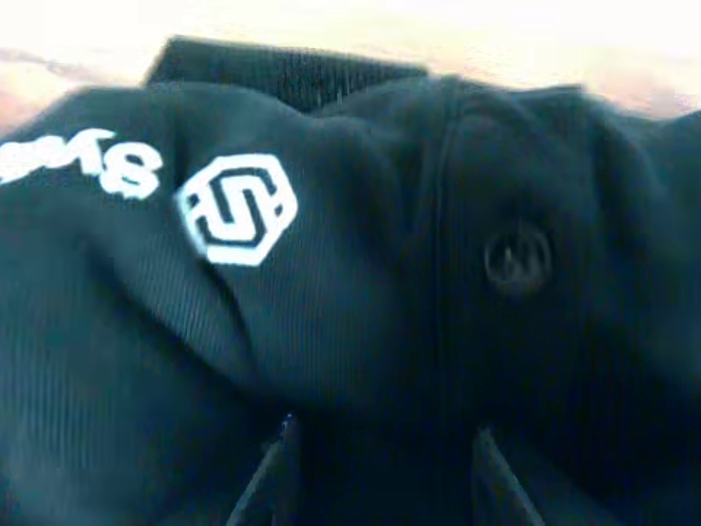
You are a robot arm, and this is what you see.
In the wrist camera image, the vertical offset of the white logo @ (235, 199) from the gripper's pointing line is 41 mm up.
Measured left/right from the fingertips, the garment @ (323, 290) sits 9 mm left.
Lining my fingers up with the white logo @ (235, 199) takes a sideways move of 28 mm left.
From the wrist cam's viewpoint, getting the tool on the garment means going up.
Relative to the camera, the garment sits at a depth of 94 mm.
